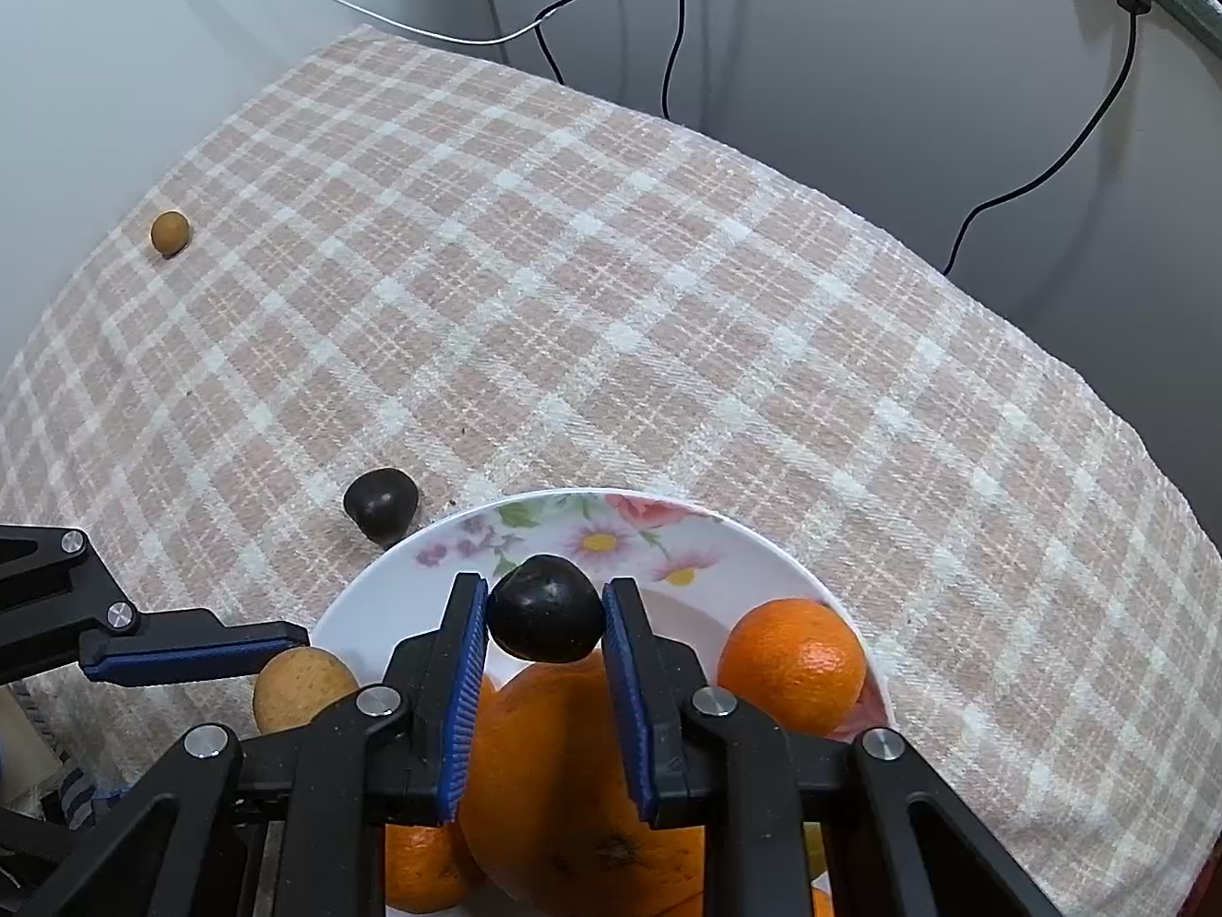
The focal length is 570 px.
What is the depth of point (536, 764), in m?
0.11
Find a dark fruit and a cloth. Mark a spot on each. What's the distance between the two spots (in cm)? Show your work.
Dark fruit: at (546, 614), depth ≈ 10.8 cm
Cloth: at (490, 281), depth ≈ 22.9 cm
Gap in the image plane ≈ 10.5 cm
Depth gap = 22.9 - 10.8 = 12.1 cm
Distance = √(gap in the image plane² + depth gap²) = √(10.5² + 12.1²) = 16.0 cm
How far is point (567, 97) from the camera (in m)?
0.27
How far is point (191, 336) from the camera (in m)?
0.25
